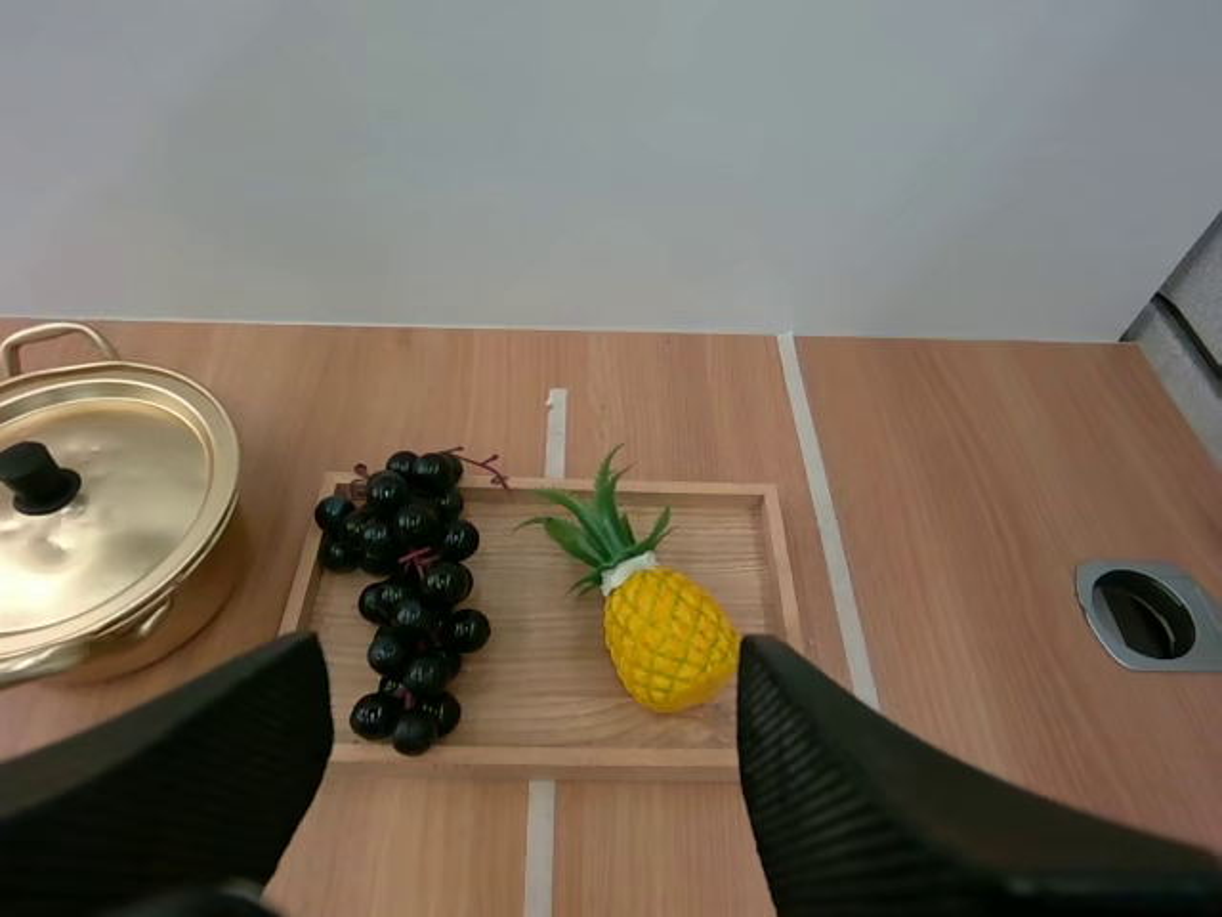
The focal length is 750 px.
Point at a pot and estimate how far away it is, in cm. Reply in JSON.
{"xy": [121, 526], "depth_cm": 34.1}
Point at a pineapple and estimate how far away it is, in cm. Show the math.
Position in the image: (673, 640)
Edges: (588, 503), (708, 698)
Span in the image = √((708 - 588)² + (698 - 503)²) = 229 px
Real span ≈ 11.0 cm
Depth = focal length × real span / span in the image = 750 × 11.0 / 229 = 36.0 cm
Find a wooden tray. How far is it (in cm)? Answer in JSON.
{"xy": [548, 711], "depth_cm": 36.4}
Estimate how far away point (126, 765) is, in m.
0.07
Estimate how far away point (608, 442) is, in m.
0.48
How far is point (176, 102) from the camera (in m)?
0.40
